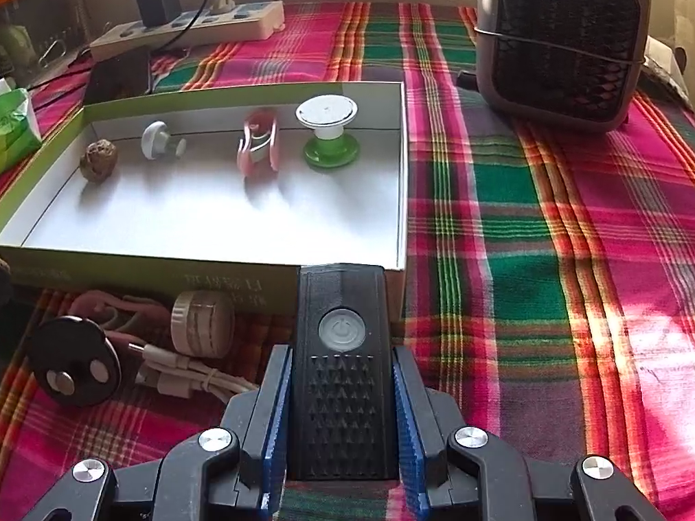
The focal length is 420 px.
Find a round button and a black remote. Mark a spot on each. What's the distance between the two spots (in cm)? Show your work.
Round button: pixel (341, 329), depth ≈ 11.3 cm
Black remote: pixel (341, 378), depth ≈ 10.5 cm
Offset in the image plane ≈ 1.1 cm
Depth offset = 11.3 − 10.5 = 0.8 cm
Straight-line distance = √(offset in the image plane² + depth offset²) = √(1.1² + 0.8²) = 1.4 cm
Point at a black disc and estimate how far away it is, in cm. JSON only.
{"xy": [71, 356], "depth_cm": 14.6}
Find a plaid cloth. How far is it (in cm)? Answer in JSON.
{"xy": [605, 294], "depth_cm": 17.1}
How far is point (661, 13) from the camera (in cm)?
40.4
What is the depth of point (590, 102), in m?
0.231
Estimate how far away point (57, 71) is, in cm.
46.1
